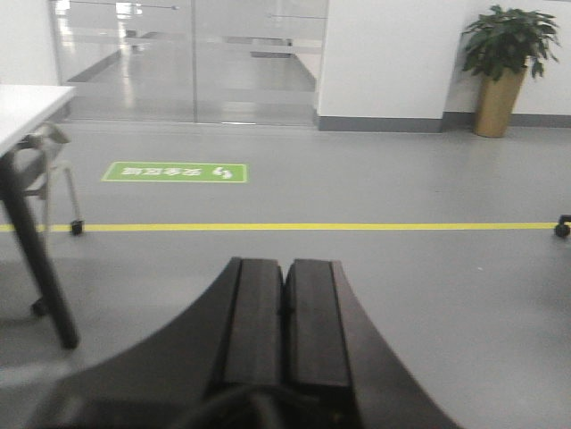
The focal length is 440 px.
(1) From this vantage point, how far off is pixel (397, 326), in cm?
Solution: 147.1 cm.
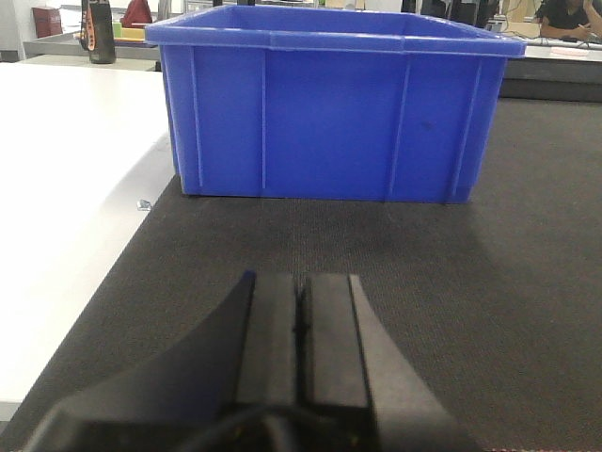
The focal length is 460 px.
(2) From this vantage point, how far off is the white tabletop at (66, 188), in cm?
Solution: 55.5 cm.
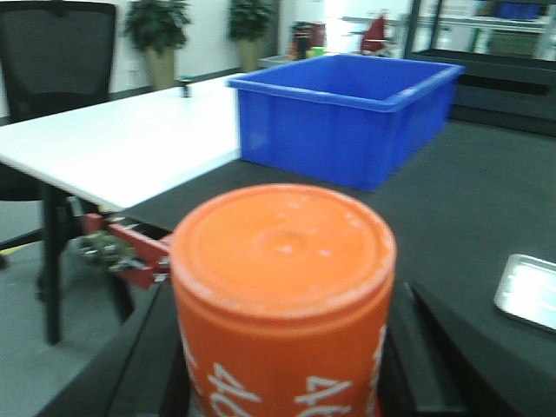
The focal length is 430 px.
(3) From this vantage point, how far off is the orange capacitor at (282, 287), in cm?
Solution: 7.6 cm.
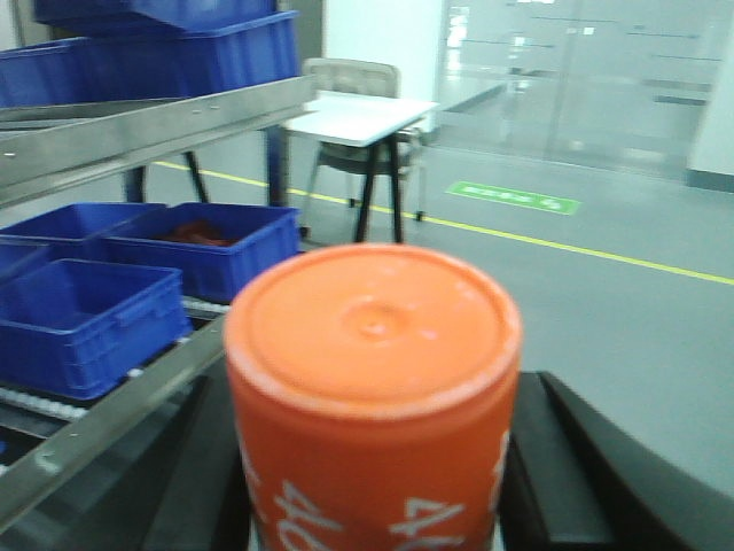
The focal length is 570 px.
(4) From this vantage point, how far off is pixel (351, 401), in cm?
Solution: 7.2 cm.
